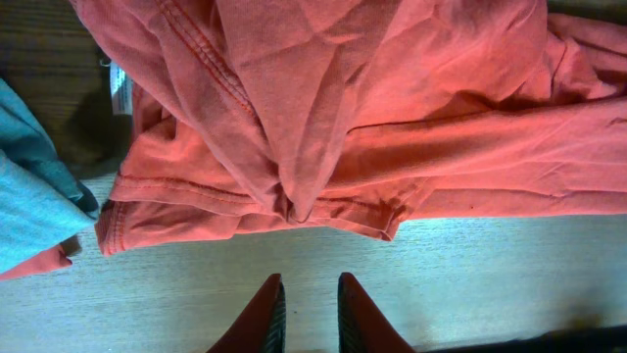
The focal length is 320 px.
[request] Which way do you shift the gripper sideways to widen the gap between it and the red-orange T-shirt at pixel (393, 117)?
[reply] left
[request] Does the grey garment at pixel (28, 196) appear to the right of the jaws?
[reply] no
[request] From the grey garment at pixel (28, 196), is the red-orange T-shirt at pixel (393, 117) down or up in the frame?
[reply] up
